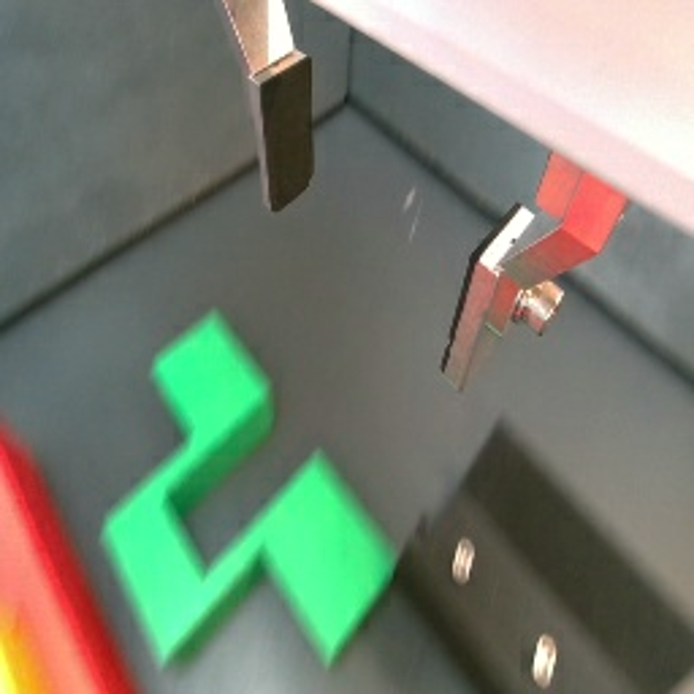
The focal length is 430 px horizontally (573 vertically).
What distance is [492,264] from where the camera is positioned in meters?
0.11

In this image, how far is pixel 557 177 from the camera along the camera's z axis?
97 mm

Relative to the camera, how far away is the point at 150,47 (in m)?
0.33

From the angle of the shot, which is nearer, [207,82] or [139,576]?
[139,576]

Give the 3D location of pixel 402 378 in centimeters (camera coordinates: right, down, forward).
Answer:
(4.4, 1.5, 29.3)

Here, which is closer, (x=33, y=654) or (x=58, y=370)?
(x=33, y=654)

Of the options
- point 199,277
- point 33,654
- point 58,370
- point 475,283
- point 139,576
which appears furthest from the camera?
point 199,277

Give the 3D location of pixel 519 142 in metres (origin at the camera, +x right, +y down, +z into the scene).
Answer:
(0.151, -0.131, 0.353)

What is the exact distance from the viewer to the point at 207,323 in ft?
0.89

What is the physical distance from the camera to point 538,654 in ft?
0.68

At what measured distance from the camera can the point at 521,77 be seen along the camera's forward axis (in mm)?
65

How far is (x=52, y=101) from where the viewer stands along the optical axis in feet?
0.97

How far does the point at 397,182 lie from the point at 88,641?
0.33 m

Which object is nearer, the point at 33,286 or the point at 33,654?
the point at 33,654

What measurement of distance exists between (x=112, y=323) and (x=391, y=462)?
0.21 meters

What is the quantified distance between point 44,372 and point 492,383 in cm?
30.5

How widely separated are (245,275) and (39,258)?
0.14 m

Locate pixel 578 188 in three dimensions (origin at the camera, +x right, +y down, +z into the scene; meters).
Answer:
(0.053, -0.027, 0.093)

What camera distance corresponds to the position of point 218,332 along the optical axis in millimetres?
267

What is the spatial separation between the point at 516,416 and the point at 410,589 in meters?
0.12

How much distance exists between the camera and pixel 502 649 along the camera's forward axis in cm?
21.4

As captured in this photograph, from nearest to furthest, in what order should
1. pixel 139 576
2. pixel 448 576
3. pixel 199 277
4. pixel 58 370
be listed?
pixel 139 576 → pixel 448 576 → pixel 58 370 → pixel 199 277

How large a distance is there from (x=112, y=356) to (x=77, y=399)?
3.0cm
